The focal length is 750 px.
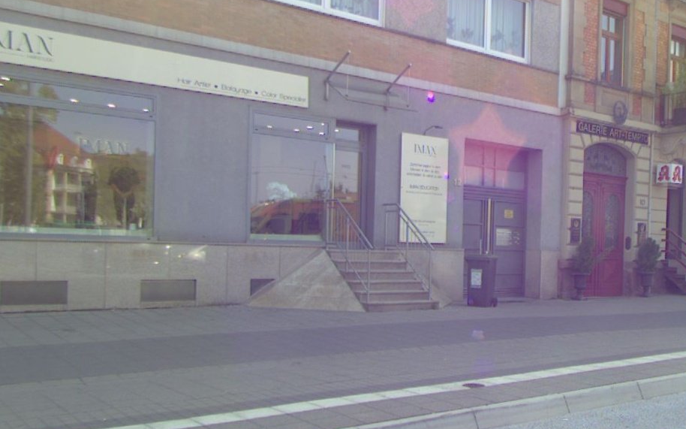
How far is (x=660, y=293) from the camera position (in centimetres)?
1915

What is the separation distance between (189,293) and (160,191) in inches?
67.8

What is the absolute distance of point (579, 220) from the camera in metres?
18.1

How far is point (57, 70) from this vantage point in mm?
12333

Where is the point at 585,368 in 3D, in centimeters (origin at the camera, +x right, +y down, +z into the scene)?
(233, 142, 688)

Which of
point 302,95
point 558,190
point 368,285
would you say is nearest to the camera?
point 368,285

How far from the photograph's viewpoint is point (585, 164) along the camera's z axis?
18.3 m

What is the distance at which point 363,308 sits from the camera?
42.8 feet

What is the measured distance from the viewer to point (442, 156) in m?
16.1

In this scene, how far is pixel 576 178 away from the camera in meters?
18.1

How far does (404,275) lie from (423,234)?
1728 mm

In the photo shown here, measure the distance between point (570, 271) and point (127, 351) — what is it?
1242cm

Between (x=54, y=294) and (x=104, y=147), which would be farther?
(x=104, y=147)

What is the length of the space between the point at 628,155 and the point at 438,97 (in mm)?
6798

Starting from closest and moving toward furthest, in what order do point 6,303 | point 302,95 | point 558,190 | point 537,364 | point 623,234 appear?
point 537,364
point 6,303
point 302,95
point 558,190
point 623,234

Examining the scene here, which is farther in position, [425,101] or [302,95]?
[425,101]

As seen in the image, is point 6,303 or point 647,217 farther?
point 647,217

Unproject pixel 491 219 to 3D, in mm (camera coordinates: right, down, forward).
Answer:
(3580, 91, 17625)

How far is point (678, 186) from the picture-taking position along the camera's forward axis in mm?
21356

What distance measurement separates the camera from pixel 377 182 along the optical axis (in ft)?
50.2

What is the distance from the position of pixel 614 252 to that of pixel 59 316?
13.9 meters

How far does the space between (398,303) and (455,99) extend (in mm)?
5264

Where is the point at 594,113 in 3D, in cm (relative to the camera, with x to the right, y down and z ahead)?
(638, -249, 1829)
